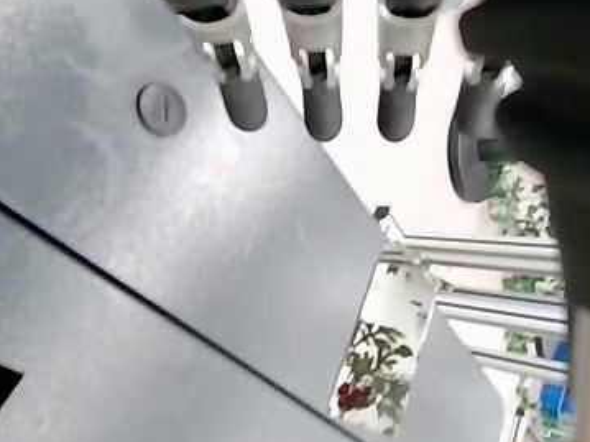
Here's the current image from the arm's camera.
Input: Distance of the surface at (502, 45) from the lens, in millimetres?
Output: 61 millimetres.
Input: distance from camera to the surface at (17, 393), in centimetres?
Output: 21.2 centimetres.
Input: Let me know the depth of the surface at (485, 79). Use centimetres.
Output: 13.2 centimetres, roughly.
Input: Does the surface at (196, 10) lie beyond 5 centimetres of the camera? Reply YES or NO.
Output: YES.
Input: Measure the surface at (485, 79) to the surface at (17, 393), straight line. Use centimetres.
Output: Close to 20.3 centimetres.
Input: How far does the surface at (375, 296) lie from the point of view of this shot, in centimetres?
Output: Roughly 38.6 centimetres from the viewpoint.
